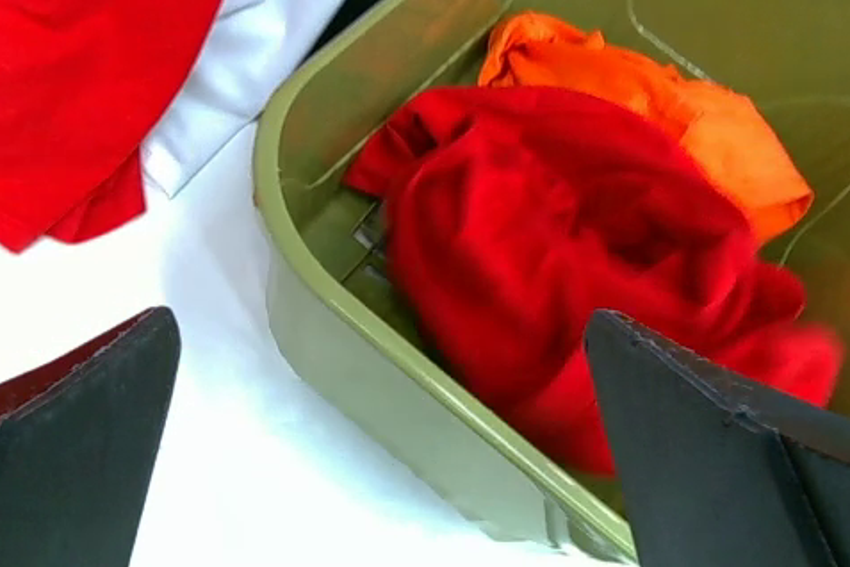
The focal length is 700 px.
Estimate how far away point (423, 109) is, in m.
0.395
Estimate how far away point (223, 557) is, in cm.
34.1
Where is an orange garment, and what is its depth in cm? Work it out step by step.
Position in the image: (539, 49)
Endpoints: (498, 26), (810, 201)
Size in the image = √((810 - 498)² + (201 - 26)²) = 358 px
Physical size ≈ 21.6 cm
Distance from the camera = focal length × physical size / size in the image = 700 × 21.6 / 358 = 42.2 cm
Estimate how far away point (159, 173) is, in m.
0.417
